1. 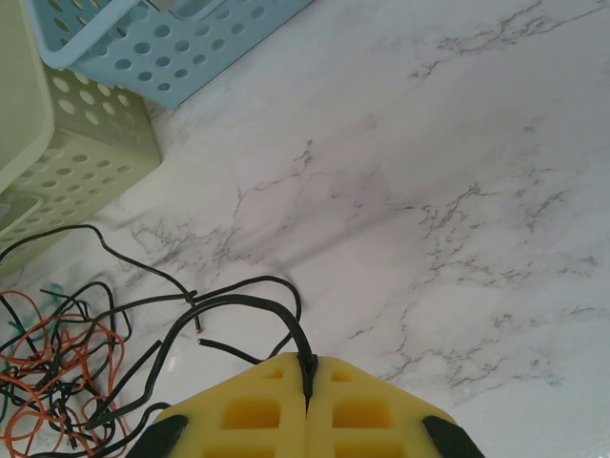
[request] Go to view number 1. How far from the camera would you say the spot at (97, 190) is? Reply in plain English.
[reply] I'd say 0.252 meters.
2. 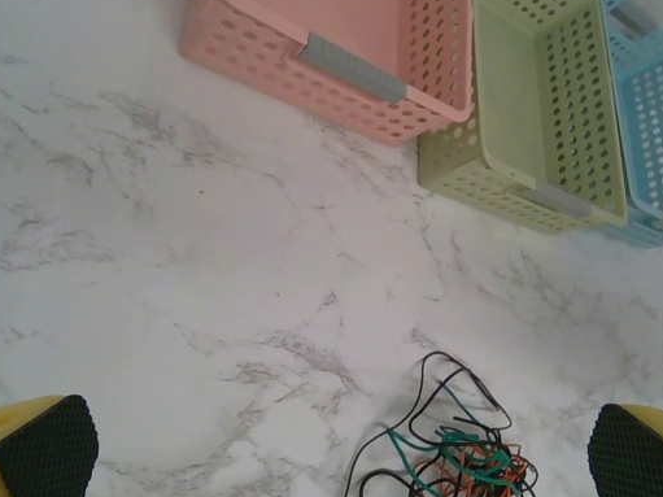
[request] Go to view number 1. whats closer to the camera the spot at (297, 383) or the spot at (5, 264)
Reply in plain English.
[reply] Going with the spot at (297, 383).
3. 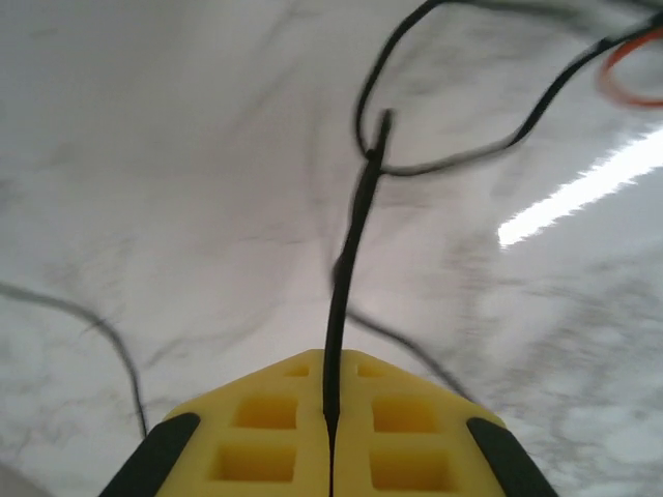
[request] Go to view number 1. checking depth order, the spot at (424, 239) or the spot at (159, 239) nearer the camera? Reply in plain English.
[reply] The spot at (424, 239) is closer.
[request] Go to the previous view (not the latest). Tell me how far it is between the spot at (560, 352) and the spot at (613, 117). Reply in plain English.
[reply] 0.249 meters
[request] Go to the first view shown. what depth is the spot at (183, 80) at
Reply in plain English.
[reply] It's roughly 0.234 meters from the lens.
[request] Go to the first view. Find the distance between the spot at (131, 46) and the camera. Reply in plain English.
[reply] Looks like 0.191 meters.
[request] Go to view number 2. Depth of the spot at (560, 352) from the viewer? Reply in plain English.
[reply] 0.513 meters, roughly.
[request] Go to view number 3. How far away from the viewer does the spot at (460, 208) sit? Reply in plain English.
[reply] The depth is 0.118 meters.
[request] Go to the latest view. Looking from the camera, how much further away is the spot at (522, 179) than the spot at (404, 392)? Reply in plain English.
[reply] 0.038 meters farther.
